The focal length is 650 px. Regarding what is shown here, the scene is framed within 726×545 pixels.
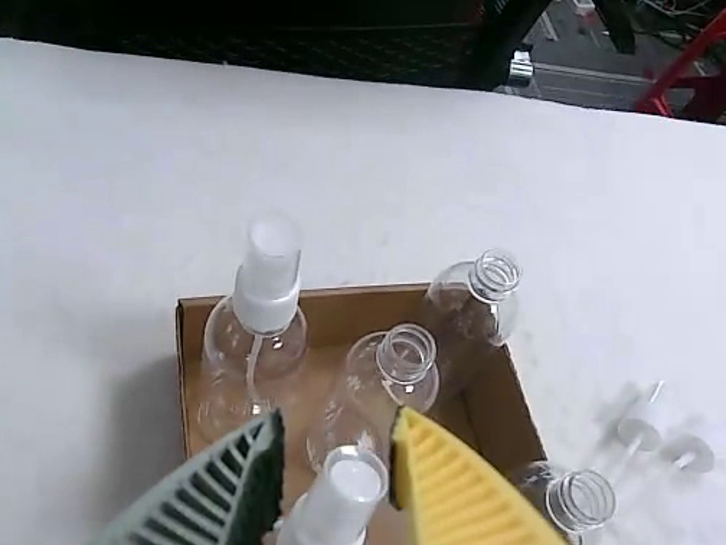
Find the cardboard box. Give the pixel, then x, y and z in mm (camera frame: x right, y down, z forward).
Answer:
[185,374], at (-86, 49, 309)

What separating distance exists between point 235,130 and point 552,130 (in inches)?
8.67

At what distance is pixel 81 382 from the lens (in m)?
0.299

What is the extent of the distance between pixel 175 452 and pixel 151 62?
0.833 feet

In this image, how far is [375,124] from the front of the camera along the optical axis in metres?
0.431

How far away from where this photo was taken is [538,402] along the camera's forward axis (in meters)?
0.352

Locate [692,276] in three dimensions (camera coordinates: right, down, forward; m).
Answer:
(0.208, 0.002, 0.423)

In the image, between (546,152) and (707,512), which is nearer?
(707,512)

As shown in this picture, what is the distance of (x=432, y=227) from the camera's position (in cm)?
39.7

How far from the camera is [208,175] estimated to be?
380 millimetres

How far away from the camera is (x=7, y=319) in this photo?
12.06 inches

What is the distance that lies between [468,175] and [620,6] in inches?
74.88

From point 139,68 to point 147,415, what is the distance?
0.231 metres

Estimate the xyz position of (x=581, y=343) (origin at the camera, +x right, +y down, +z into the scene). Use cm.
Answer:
(12.5, 4.1, 37.8)

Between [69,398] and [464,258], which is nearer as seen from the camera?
[69,398]

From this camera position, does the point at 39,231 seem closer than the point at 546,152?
Yes

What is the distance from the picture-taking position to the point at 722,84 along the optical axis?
1.620 m

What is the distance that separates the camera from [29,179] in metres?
0.352
